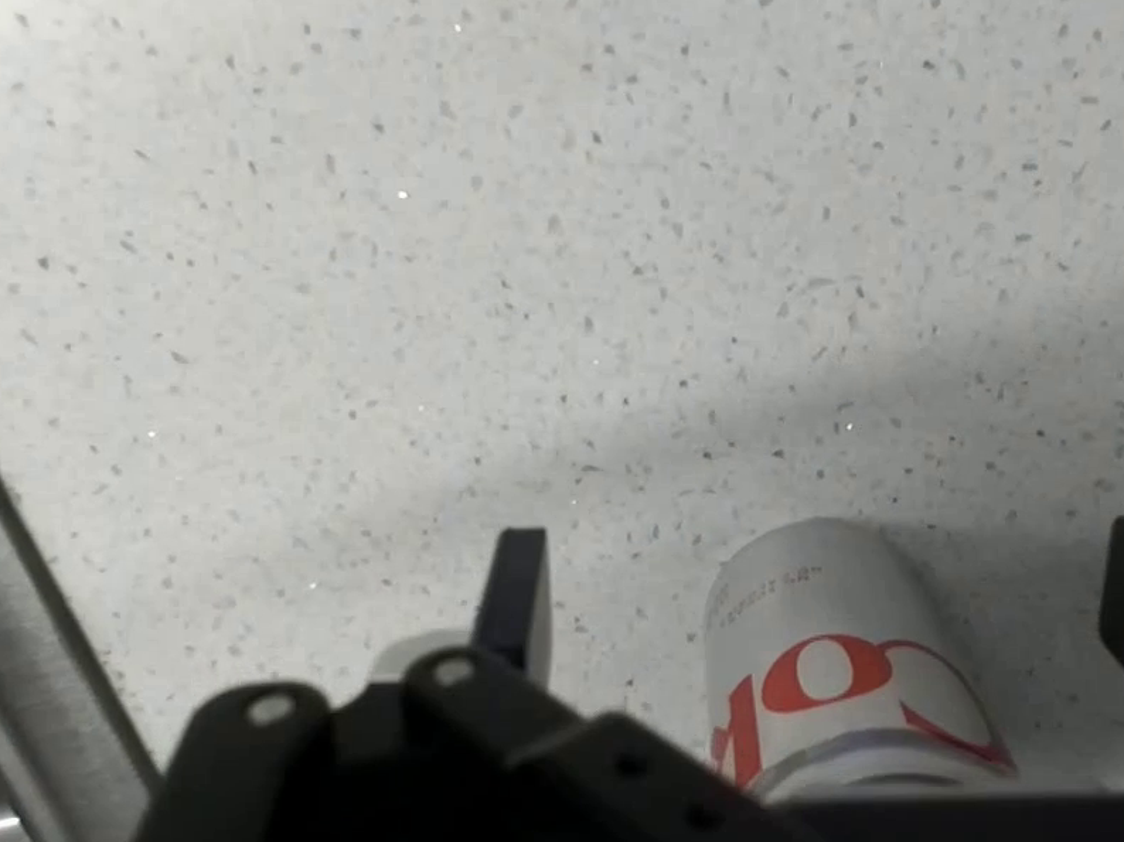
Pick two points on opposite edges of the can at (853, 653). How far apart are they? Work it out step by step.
True span ≈ 5.3 cm
Edge pixels: (706, 667), (954, 645)
Apparent span = √((954 − 706)² + (667 − 645)²) = 249 px
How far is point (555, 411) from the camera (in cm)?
25.3
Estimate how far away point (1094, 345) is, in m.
0.241
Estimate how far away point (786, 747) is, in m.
0.183
